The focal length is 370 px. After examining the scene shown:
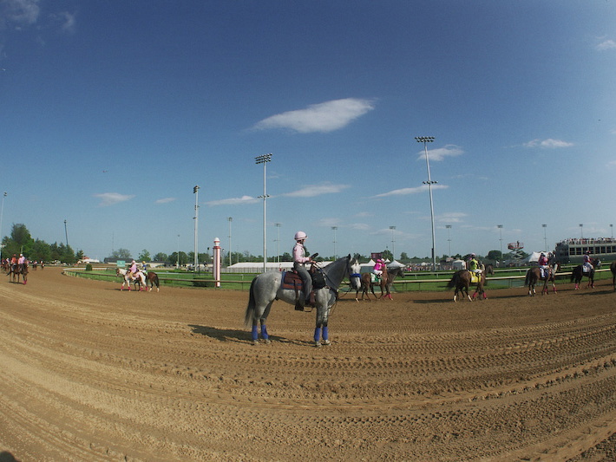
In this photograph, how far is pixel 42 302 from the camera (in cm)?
1564

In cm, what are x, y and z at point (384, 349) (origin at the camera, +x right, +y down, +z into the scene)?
(155, 241, 751)

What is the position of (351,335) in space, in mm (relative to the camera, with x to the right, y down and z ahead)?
(1062, 2545, 8992)

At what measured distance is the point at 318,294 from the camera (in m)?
7.67

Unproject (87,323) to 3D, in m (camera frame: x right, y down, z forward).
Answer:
(-6.32, 2.66, 10.62)

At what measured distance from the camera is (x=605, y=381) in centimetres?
517

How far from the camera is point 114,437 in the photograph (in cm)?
378

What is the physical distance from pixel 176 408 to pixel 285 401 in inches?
52.7

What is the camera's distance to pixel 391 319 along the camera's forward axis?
11.8 metres

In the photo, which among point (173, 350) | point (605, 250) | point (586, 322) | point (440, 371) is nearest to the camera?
point (440, 371)

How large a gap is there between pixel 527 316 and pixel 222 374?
32.2ft

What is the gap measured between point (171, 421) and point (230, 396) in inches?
36.2

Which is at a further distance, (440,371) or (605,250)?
(605,250)

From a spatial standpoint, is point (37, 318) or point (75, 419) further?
point (37, 318)

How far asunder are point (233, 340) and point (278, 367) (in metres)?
2.52

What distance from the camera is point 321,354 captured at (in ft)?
23.1

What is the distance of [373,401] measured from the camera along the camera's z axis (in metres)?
4.74

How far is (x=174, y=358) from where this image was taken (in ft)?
22.4

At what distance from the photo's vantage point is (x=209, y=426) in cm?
402

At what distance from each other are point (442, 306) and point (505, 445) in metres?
12.2

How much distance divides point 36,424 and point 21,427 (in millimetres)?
134

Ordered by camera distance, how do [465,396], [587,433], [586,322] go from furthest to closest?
[586,322] → [465,396] → [587,433]

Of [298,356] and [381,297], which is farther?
[381,297]
